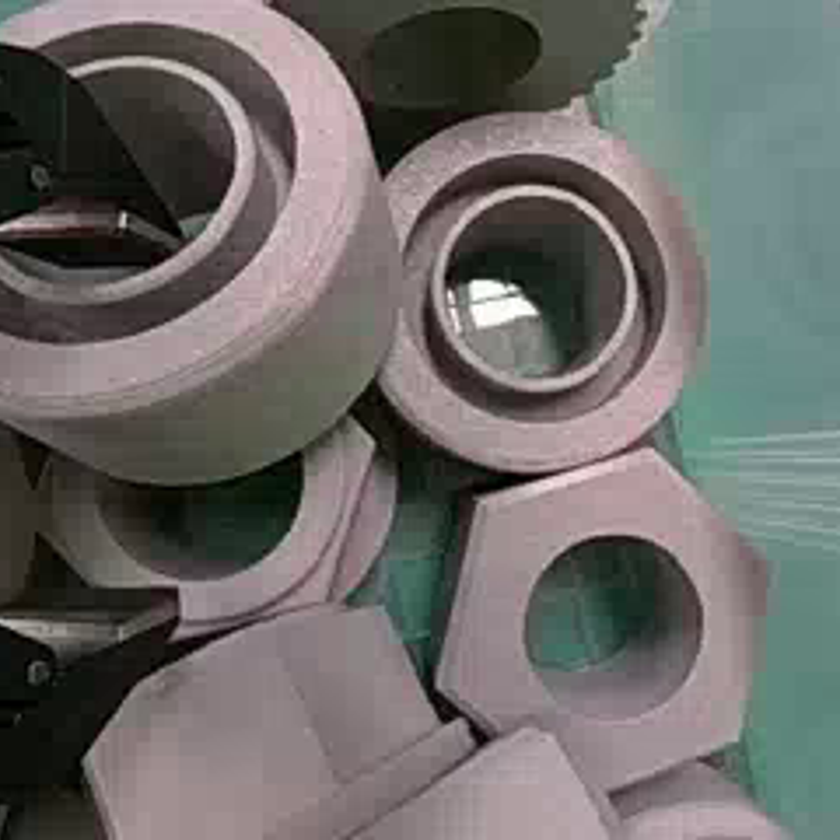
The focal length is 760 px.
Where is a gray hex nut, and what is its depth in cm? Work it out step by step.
Position in the image: (642, 712)
Endpoints: (455, 585), (753, 645)
Apparent span = sqrt((753 - 455)^2 + (645 - 585)^2) = 304 px
True span: about 8.4 cm
Distance from the camera = focal length * true span / apparent span = 760 * 8.4 / 304 = 21.0 cm
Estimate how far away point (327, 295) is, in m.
0.140
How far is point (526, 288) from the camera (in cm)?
26.2
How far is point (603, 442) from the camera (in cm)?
20.4
